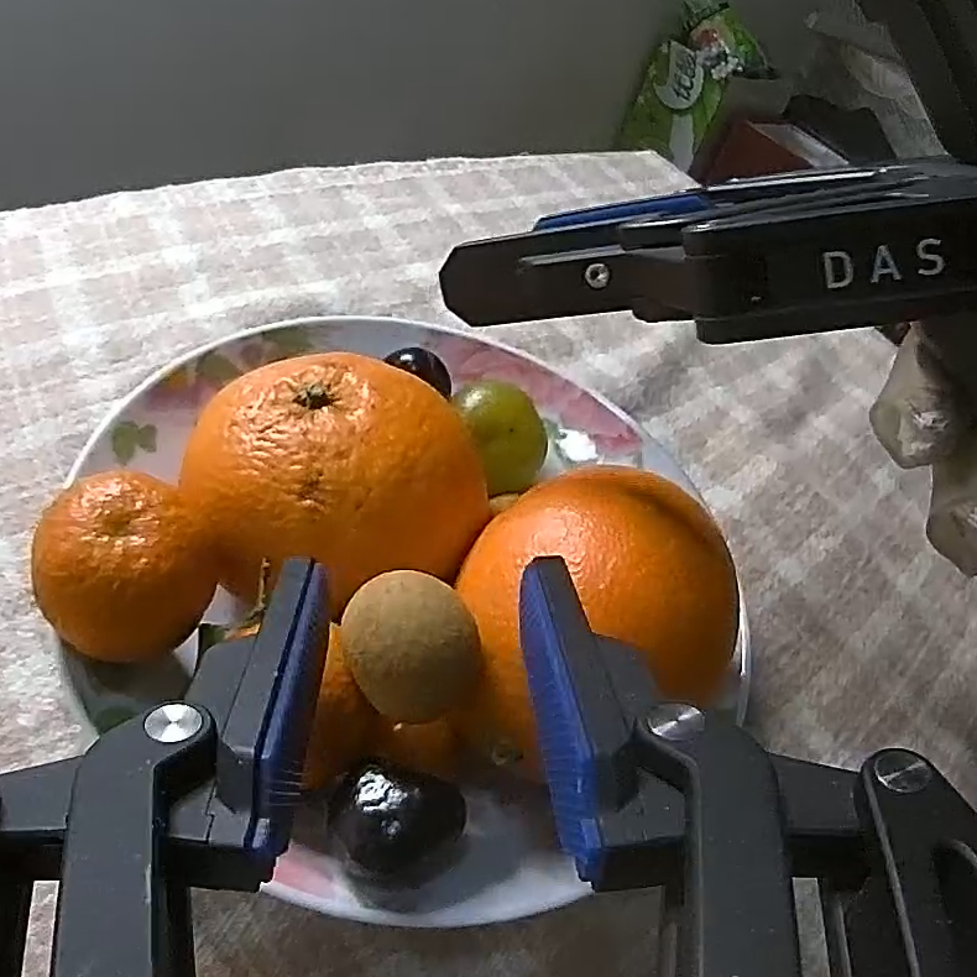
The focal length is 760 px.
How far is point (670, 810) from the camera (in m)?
0.07
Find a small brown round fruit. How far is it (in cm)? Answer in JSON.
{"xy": [408, 630], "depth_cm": 13.1}
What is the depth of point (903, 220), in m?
0.10
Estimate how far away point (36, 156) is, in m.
0.54
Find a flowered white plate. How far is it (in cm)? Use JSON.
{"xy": [511, 870], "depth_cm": 13.1}
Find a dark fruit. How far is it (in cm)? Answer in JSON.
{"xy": [393, 819], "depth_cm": 12.3}
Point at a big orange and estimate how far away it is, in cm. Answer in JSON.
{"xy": [648, 557], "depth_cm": 14.4}
